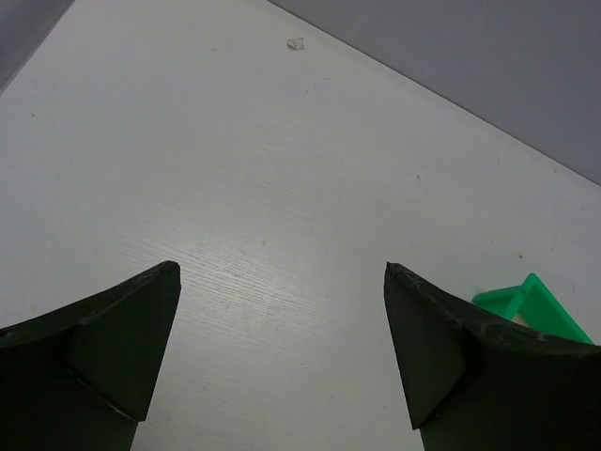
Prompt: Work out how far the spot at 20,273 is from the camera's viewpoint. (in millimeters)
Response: 349

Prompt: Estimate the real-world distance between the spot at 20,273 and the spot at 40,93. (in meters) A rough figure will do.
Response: 0.20

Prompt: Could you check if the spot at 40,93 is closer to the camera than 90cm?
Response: yes

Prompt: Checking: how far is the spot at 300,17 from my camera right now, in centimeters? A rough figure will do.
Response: 56

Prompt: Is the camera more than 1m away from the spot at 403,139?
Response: no

